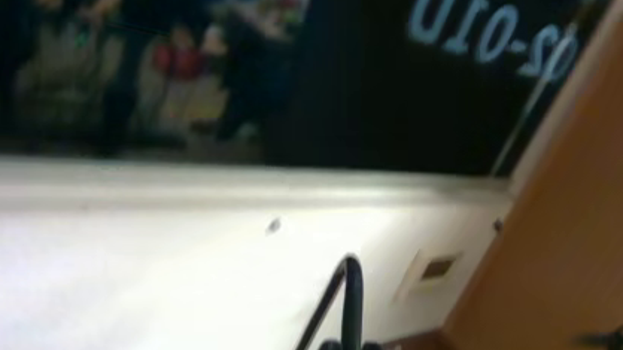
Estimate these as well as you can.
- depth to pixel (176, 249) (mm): 615
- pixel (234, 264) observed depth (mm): 679
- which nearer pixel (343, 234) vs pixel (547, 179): pixel (343, 234)
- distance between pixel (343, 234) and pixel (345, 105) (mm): 204
